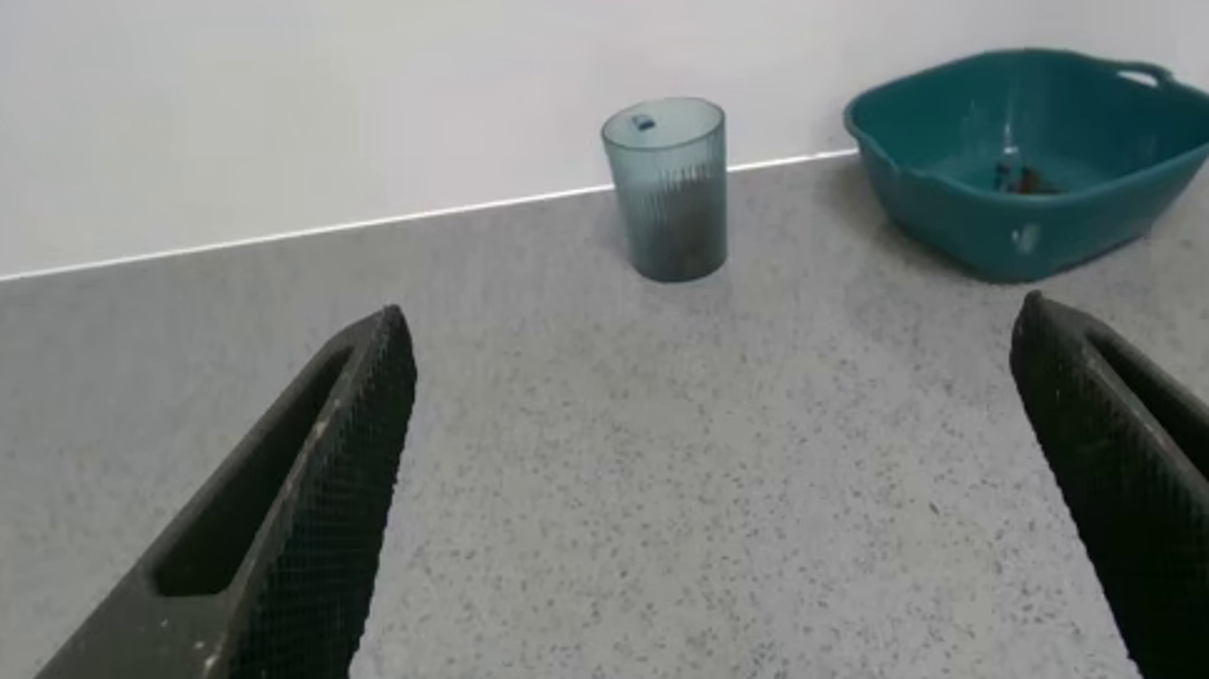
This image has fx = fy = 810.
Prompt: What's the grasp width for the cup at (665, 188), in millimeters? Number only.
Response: 75

